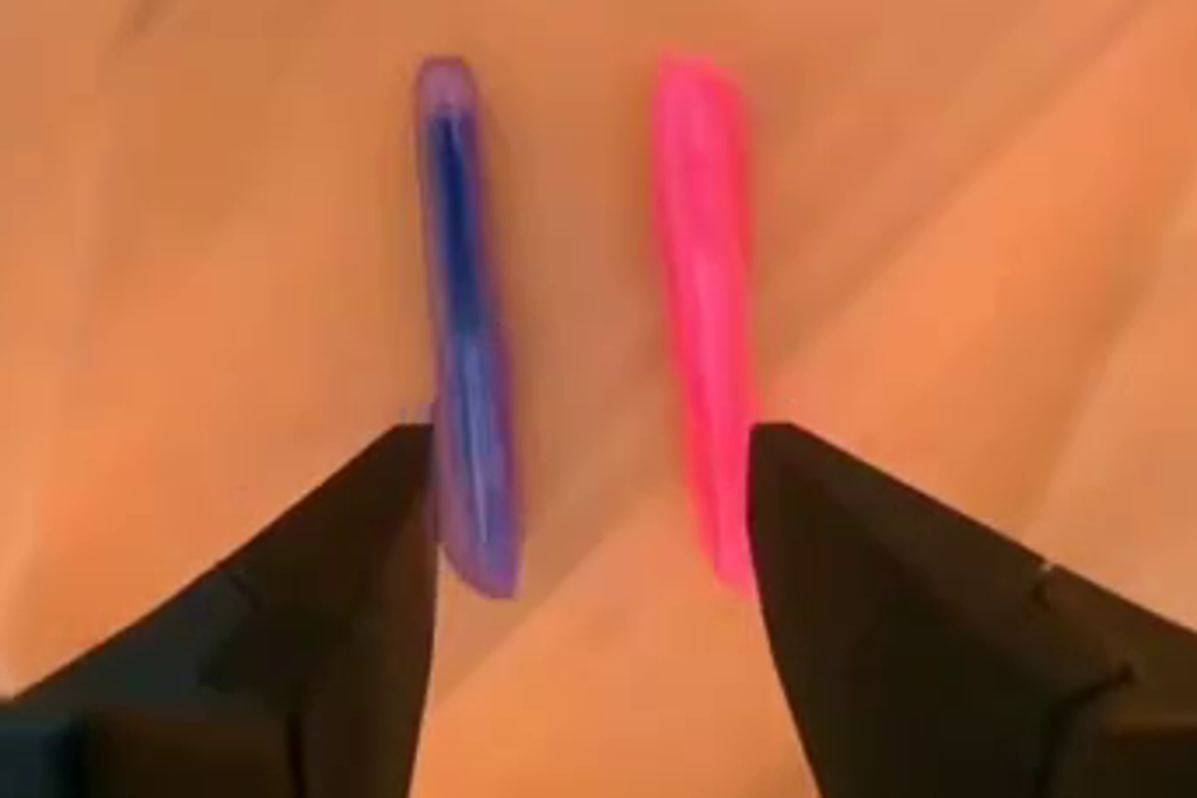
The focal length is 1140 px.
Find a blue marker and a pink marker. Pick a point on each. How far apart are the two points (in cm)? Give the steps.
Blue marker: at (477, 509), depth ≈ 18.9 cm
Pink marker: at (694, 99), depth ≈ 17.0 cm
Gap in the image plane ≈ 7.3 cm
Depth gap = 18.9 − 17.0 = 1.9 cm
Straight-line distance = √(gap in the image plane² + depth gap²) = √(7.3² + 1.9²) = 7.5 cm
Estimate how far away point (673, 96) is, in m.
0.171
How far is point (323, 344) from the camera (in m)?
0.190
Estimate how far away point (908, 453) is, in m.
0.190
